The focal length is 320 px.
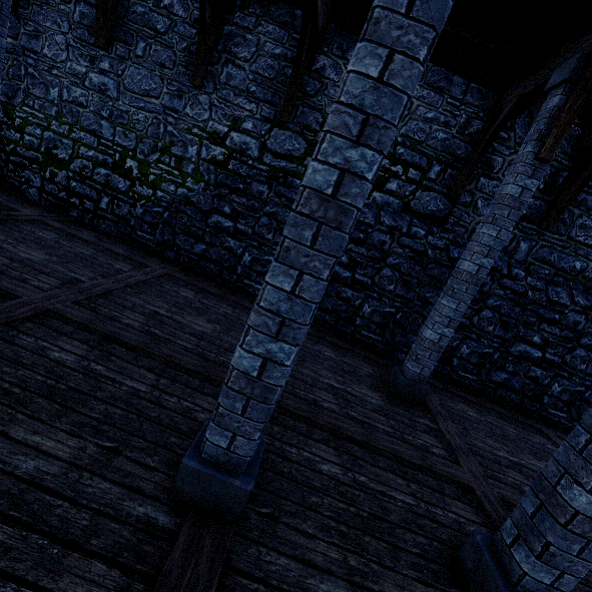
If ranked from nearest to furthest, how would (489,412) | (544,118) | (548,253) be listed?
(544,118) → (489,412) → (548,253)

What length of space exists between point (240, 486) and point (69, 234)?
22.7 feet

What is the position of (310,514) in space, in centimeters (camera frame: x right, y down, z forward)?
(12, 184, 267)

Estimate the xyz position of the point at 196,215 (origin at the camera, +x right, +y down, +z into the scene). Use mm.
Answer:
(-2396, -1930, 7737)

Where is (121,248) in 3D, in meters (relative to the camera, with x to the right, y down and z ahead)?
(-3.99, -1.07, 7.30)

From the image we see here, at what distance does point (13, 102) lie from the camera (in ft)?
25.1

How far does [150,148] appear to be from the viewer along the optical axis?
7571mm

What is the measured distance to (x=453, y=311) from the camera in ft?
16.9

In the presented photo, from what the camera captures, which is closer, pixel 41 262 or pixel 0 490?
pixel 0 490

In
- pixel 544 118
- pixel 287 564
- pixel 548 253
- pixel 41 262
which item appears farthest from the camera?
pixel 548 253

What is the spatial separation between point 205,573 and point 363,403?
3323 millimetres

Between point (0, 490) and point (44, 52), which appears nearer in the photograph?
point (0, 490)

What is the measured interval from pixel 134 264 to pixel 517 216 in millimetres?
6893

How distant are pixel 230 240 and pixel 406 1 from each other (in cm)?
636

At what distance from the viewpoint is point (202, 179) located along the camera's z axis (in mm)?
7614

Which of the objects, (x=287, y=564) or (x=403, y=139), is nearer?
(x=287, y=564)

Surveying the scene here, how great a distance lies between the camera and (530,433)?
6.42 meters

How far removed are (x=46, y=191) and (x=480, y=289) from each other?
1068 centimetres

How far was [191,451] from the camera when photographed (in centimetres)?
231

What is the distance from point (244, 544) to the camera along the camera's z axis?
2231 mm

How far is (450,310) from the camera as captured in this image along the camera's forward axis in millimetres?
5166

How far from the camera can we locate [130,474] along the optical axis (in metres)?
2.38

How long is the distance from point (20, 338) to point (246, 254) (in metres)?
4.76
